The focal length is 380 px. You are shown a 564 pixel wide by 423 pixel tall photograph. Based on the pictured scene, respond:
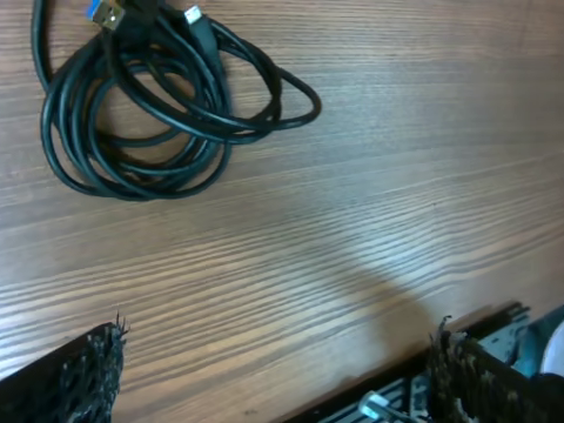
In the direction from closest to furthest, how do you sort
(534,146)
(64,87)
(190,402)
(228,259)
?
(64,87) < (228,259) < (190,402) < (534,146)

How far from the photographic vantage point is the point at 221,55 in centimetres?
26.5

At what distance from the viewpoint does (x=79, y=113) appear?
0.21m

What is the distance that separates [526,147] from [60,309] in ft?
1.70

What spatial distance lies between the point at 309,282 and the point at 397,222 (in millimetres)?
114

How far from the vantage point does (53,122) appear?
0.22 metres

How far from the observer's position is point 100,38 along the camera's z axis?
0.682 ft

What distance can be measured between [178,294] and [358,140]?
203 mm

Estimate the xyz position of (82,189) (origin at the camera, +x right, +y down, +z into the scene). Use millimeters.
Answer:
(-125, -14, 238)

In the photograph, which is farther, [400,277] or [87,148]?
[400,277]

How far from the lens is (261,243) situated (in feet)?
1.06

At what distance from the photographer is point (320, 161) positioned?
1.078 ft

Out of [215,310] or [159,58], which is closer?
[159,58]

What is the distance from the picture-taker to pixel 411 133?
1.207ft

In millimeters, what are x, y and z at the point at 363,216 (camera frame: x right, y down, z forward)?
(79, 5, 370)

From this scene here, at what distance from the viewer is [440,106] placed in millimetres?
375

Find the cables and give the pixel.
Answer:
(141, 118)

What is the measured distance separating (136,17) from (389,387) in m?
0.44
